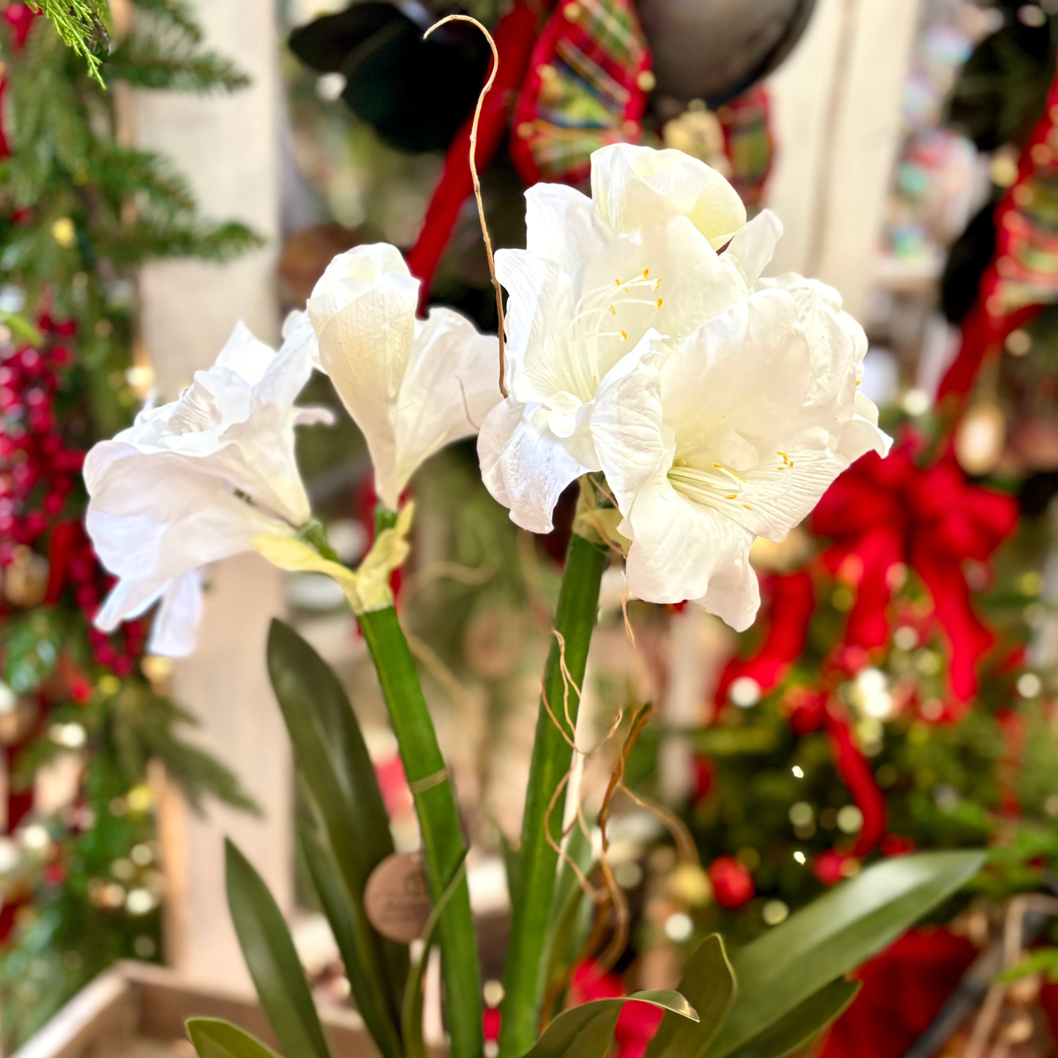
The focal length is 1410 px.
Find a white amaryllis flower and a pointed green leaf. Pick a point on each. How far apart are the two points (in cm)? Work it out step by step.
White amaryllis flower: pixel (605, 303), depth ≈ 56.2 cm
Pointed green leaf: pixel (341, 821), depth ≈ 67.8 cm
Offset across the image ≈ 26.0 cm
Depth offset = 67.8 - 56.2 = 11.6 cm
Straight-line distance = √(offset across the image² + depth offset²) = √(26.0² + 11.6²) = 28.5 cm
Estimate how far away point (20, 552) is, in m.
0.834
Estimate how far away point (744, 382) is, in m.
0.540
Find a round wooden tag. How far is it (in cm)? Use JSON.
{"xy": [398, 897], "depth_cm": 66.3}
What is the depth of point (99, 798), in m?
0.866
